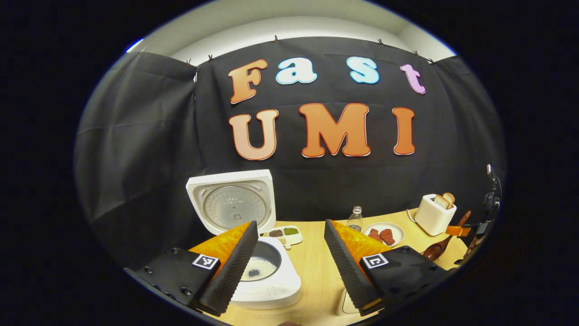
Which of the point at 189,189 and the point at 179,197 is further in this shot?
the point at 179,197

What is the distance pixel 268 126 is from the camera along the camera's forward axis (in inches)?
29.48

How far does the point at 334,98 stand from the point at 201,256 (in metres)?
0.763

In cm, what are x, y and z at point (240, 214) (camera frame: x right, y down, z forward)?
(-14.5, 16.4, 38.6)

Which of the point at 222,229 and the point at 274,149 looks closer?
the point at 222,229

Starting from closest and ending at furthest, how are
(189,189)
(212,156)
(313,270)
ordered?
(189,189) → (313,270) → (212,156)

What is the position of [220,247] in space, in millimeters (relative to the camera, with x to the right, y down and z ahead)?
(-53, 72, 86)

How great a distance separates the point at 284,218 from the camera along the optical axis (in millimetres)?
844

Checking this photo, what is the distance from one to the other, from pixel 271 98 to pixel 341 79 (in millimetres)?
392

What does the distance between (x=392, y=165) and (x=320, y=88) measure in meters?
0.577

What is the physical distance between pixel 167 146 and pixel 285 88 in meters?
0.771

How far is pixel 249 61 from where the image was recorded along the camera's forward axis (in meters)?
0.691

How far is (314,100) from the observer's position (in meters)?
0.648

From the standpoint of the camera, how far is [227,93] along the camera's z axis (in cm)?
78.8

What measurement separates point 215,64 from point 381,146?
130.7cm

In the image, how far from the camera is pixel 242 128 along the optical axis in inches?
32.03

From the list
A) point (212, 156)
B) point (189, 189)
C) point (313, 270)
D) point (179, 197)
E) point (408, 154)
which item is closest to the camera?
point (189, 189)

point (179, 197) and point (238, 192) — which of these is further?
point (179, 197)

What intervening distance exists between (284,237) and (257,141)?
0.593m

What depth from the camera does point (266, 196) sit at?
36.8 cm

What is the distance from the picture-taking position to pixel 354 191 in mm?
699

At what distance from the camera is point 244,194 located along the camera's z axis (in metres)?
0.358

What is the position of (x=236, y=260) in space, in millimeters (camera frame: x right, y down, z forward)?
(-38, 76, 77)
